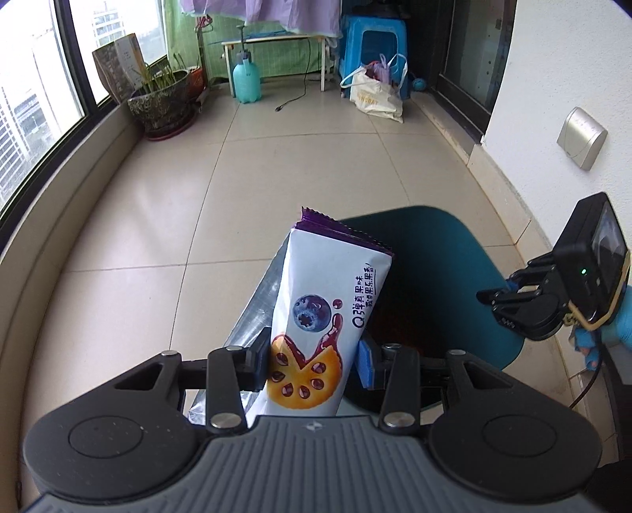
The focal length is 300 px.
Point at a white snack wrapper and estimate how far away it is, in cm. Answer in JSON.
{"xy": [332, 280], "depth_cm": 12.8}
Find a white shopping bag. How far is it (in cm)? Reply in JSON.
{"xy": [374, 97], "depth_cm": 105.2}
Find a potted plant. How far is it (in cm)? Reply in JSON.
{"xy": [161, 105], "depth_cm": 96.3}
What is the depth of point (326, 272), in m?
0.128
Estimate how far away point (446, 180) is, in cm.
85.0
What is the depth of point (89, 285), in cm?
62.2
